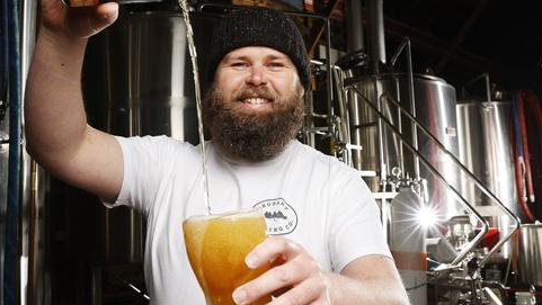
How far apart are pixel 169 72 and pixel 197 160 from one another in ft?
5.86

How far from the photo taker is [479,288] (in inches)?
150

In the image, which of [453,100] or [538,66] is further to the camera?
[538,66]

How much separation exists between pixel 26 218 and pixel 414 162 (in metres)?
3.48

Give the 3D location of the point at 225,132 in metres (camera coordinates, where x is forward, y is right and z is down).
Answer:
(1.78, -0.16, -0.07)

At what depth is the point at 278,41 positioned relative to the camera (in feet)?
6.15

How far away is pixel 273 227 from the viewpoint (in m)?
1.57

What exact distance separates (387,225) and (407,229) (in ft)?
0.58

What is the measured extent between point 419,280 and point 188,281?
8.52 feet

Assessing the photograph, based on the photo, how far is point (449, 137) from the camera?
5.61m

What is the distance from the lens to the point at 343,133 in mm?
4722

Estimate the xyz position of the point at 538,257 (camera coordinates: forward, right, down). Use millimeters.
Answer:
(5543, 2748, 1076)

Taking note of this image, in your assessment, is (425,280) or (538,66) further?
(538,66)

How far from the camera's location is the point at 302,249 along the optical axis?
0.84 meters

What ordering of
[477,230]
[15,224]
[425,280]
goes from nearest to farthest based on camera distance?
[15,224] < [425,280] < [477,230]

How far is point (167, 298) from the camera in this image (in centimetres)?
153

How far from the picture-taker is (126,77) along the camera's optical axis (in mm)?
3440

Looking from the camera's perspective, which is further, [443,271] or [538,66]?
[538,66]

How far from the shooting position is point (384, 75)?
5.34 m

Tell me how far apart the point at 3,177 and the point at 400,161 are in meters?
3.48

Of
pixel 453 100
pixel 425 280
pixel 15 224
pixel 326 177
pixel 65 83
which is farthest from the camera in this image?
pixel 453 100

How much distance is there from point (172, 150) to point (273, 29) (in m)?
0.57

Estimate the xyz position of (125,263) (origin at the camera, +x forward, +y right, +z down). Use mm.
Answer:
(3357, -944, 723)
